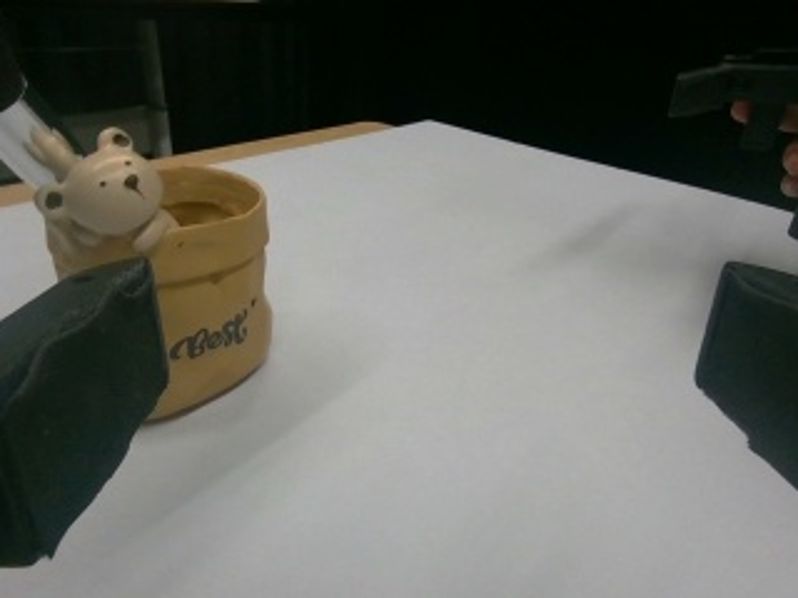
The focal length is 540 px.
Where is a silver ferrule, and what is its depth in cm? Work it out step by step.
Pixel: (3, 130)
Opposite edges: (0, 156), (39, 117)
Size in pixels = sqrt((39 - 0)**2 + (156 - 117)**2) = 55 px
Physical size ~ 1.6 cm
Depth = focal length * physical size / size in pixels = 540 * 1.6 / 55 = 15.7 cm
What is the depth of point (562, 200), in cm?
49.2
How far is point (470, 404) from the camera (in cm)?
23.5
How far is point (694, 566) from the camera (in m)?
0.17
